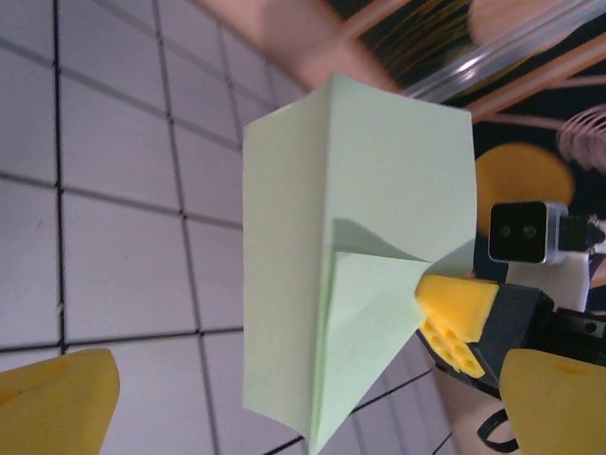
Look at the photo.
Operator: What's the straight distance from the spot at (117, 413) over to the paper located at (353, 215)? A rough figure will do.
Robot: about 18 centimetres
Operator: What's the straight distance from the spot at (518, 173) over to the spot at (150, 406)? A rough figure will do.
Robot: about 71 centimetres
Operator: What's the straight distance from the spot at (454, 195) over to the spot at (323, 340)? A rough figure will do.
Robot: about 12 centimetres
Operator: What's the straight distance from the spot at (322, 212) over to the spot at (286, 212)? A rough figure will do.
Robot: about 2 centimetres
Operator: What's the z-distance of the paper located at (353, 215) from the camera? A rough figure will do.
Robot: about 20 centimetres
